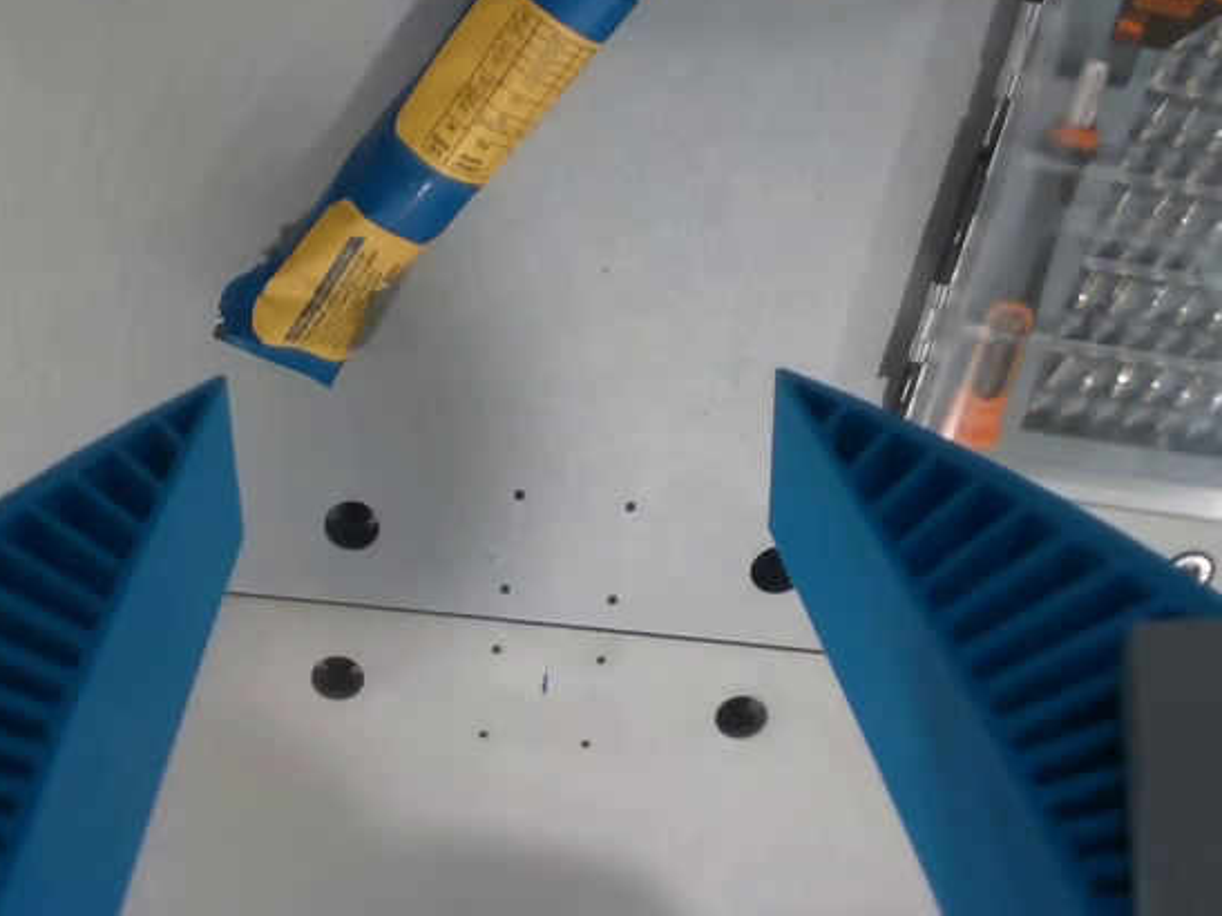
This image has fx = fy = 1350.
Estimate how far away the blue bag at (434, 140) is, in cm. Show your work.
True size ≈ 3.1 cm
Opposite edges: (394, 108), (486, 182)
Apparent size = √((486 - 394)² + (182 - 108)²) = 118 px
Depth = focal length × true size / apparent size = 1350 × 3.1 / 118 = 35.5 cm
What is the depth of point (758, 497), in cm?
43.9
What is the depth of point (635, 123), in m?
0.384
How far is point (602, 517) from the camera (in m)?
0.442
